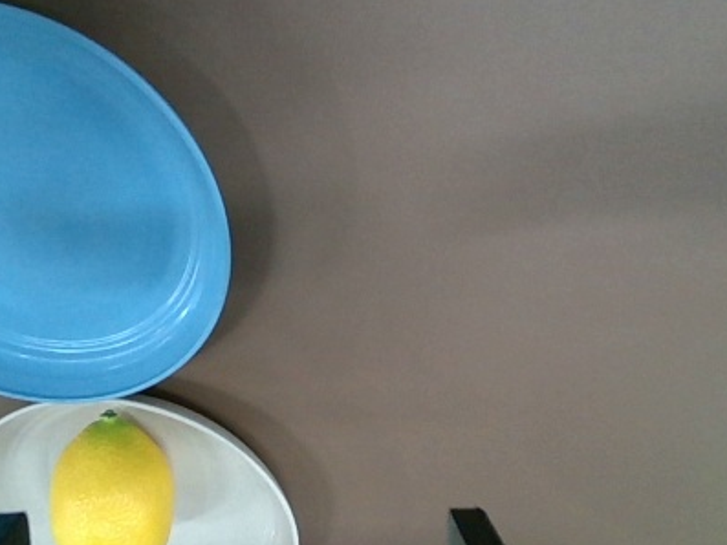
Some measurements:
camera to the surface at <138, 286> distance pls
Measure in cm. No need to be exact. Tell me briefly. It's about 32cm away.
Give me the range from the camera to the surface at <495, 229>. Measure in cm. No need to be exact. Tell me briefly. 31cm or so.
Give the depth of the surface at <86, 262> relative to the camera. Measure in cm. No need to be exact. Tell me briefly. 31cm.
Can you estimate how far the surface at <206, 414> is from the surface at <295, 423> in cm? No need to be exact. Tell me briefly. Just about 5cm.
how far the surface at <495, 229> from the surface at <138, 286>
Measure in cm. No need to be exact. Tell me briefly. Best guess: 16cm.
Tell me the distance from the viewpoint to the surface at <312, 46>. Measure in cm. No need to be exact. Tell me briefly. Maybe 26cm.
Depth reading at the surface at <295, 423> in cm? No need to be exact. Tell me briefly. Depth: 37cm.
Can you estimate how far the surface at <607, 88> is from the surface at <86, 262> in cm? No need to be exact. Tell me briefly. ~23cm
